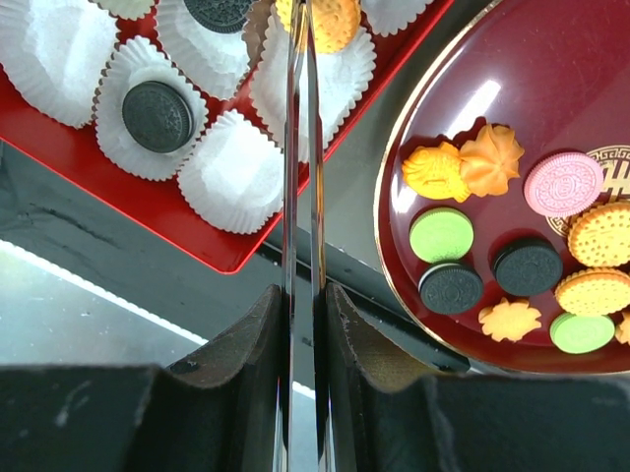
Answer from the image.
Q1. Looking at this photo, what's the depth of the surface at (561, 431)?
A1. ~1.2 inches

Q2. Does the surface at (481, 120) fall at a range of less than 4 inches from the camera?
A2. no

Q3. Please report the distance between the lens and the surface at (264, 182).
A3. ~10.9 inches

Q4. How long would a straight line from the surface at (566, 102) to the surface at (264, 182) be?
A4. ~7.8 inches

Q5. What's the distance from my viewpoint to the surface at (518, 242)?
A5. ~10.9 inches

